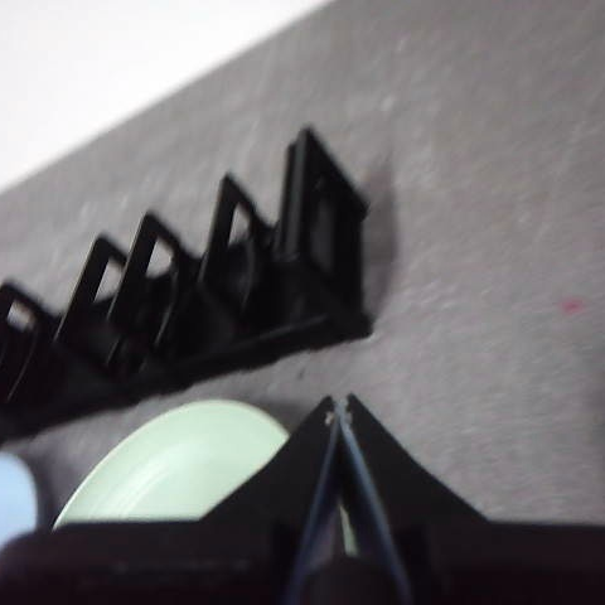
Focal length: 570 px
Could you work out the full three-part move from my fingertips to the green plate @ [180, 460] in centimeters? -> 9.7 left, 14.6 down and 17.6 forward
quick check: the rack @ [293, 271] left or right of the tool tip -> left
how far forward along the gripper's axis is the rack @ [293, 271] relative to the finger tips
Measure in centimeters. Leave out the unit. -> 16.7
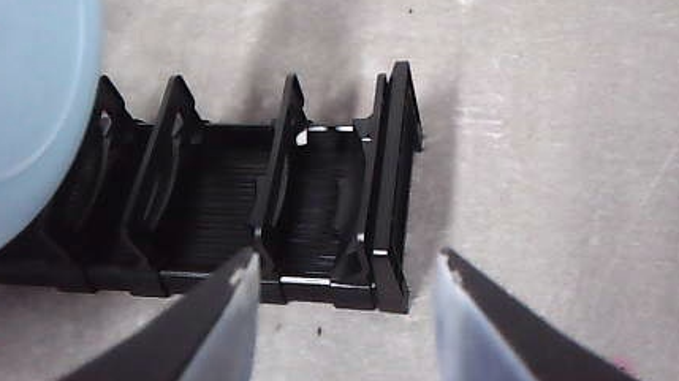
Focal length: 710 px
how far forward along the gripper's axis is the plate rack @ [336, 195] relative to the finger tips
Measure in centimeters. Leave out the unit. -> 27.5
